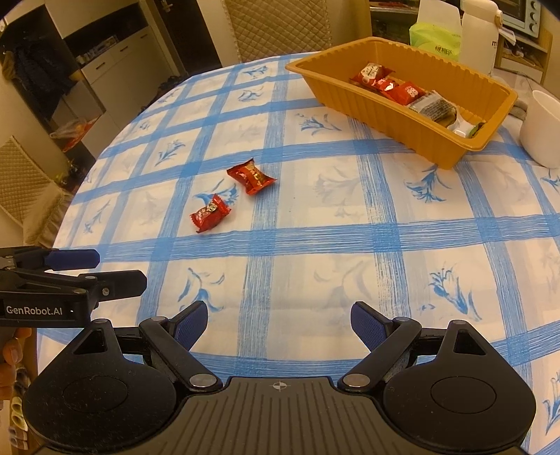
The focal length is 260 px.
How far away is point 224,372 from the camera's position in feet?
0.605

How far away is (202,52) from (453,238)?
3316 millimetres

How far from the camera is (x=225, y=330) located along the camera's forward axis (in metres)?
0.202

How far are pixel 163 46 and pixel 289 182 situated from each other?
10.451 feet

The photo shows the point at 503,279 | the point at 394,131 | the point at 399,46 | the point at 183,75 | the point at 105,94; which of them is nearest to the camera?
the point at 503,279

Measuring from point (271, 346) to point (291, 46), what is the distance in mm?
1175

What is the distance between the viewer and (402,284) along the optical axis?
19.0cm

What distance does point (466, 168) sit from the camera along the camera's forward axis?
231 mm

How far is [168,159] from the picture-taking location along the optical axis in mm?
352

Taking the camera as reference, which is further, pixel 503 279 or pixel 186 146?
pixel 186 146

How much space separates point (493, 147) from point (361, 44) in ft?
0.870

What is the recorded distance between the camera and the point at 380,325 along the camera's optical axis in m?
0.096

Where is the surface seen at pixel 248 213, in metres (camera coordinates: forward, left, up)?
(0.260, 0.031, 0.028)

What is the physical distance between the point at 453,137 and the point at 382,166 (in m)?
0.090

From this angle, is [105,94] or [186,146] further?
[105,94]

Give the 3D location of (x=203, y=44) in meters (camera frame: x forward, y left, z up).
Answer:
(2.309, 0.882, 2.281)

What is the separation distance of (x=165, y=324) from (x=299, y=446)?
0.073m

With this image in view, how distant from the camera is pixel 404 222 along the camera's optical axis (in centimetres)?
21.7

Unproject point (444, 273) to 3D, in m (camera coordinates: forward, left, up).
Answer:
(0.184, -0.136, -0.026)

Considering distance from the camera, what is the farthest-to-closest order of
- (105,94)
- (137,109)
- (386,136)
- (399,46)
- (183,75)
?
1. (183,75)
2. (137,109)
3. (105,94)
4. (399,46)
5. (386,136)

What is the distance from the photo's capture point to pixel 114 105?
1760 millimetres

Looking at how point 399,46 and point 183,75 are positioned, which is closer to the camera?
point 399,46

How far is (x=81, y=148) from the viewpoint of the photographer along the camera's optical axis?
61.16 inches
